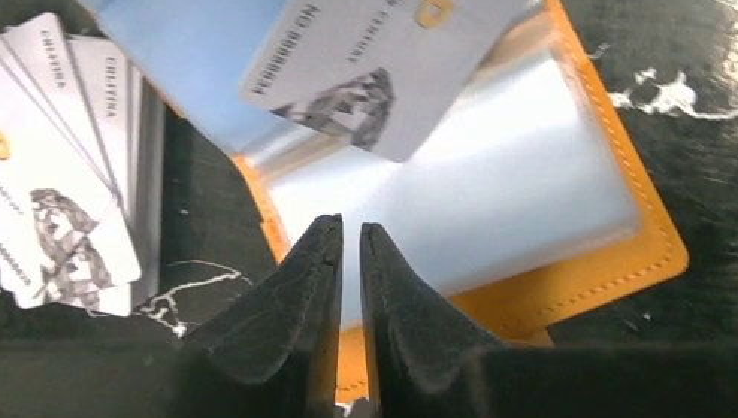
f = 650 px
Let me know the depth of the spot at pixel (416, 52). Answer in inches. No need to be exact.
=> Depth: 6 inches.
So how far is the spot at pixel (174, 139) from the spot at pixel (547, 88) (inches)? No need to be exact.
=> It comes to 5 inches.
What distance is the spot at pixel (511, 275) from the camera at (inches)? No need to be exact.
=> Somewhere near 7 inches.
Report the depth value at the spot at pixel (266, 24). Answer in inches. No need to be exact.
=> I'd say 6 inches.
Work out how far the spot at pixel (241, 96) is from the camera's viewpoint. Answer in inches. No need to be exact.
=> I'd estimate 6 inches.
Verify: the spot at pixel (547, 88) has smaller depth from the camera than the spot at pixel (174, 139).
=> yes
Any idea how far the spot at pixel (241, 96) is from the spot at pixel (511, 275) (inches)? No need to be exact.
=> Roughly 3 inches.
